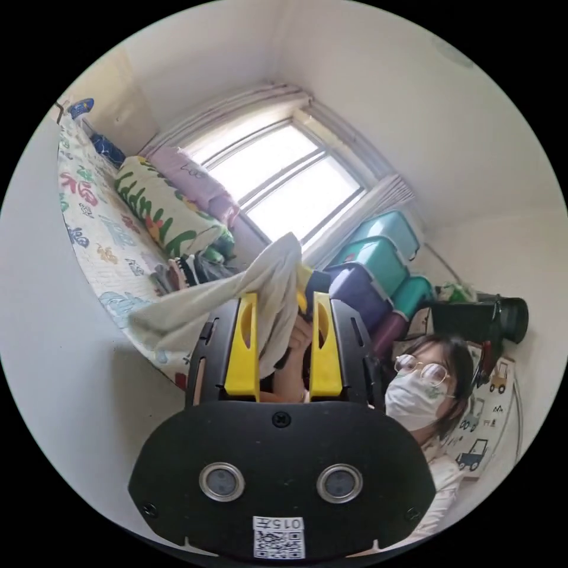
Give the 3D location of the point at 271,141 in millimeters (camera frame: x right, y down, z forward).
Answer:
(-239, -2226, 1888)

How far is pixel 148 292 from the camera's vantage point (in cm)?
43.8

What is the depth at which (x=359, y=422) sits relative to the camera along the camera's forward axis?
0.043 metres

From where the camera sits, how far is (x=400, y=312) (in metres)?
1.103

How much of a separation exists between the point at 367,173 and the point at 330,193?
0.783 m

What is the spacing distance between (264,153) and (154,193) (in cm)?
180.3

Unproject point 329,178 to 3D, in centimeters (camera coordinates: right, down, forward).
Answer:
(62.3, -164.2, 209.8)

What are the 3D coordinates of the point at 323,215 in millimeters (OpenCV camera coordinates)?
(488, -1002, 2087)

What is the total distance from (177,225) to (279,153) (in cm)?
201.3

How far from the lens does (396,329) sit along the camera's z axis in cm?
107.2

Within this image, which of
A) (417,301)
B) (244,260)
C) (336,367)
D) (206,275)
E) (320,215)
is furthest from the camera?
(320,215)

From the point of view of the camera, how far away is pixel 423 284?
1128mm

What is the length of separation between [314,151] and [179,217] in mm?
2335

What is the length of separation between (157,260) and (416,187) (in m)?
3.049

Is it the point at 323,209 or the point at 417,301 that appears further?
the point at 323,209

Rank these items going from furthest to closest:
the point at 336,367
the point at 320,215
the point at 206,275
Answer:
the point at 320,215
the point at 206,275
the point at 336,367

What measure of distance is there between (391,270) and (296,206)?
4.708ft

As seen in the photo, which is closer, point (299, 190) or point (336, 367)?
point (336, 367)

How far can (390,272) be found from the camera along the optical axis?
3.861 ft

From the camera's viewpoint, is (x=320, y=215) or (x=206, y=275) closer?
(x=206, y=275)

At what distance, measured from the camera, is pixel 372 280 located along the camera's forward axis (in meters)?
1.082

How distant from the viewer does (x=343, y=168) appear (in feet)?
7.072

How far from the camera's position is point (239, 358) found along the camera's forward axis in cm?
7.3
